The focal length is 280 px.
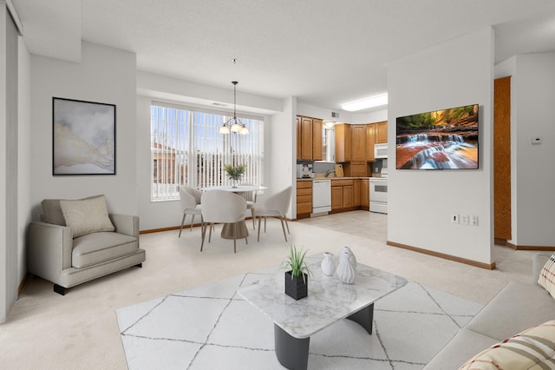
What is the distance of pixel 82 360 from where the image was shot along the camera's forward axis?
5.62ft

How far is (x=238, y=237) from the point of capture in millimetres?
4672

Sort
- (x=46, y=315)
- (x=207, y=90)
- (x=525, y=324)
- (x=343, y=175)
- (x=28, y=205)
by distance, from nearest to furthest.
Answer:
(x=525, y=324) < (x=46, y=315) < (x=28, y=205) < (x=207, y=90) < (x=343, y=175)

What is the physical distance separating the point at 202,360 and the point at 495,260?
3709mm

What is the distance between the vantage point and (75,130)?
3.39m

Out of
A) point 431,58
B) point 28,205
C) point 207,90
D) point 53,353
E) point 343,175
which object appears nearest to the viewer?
point 53,353

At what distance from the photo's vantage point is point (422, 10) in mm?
2906

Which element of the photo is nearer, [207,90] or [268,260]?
[268,260]

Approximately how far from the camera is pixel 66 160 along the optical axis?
333 cm

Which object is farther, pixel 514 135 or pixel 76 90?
pixel 514 135

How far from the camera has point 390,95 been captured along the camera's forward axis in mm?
4234

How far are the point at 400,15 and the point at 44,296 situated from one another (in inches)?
174

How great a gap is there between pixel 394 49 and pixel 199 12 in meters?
2.52

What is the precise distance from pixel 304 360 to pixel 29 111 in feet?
12.0

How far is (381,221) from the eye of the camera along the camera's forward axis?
6.35 m

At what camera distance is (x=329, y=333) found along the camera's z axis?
6.50 ft

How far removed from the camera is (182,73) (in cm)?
470

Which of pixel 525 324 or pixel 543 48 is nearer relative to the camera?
pixel 525 324

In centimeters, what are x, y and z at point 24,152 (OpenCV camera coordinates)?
(-258, -33, 290)

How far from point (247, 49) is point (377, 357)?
144 inches

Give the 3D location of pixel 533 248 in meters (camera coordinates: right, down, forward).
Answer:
(3.64, 0.91, 4.04)

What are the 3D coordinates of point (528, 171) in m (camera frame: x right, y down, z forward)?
(3.57, -0.19, 4.04)

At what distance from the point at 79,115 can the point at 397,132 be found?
418 centimetres
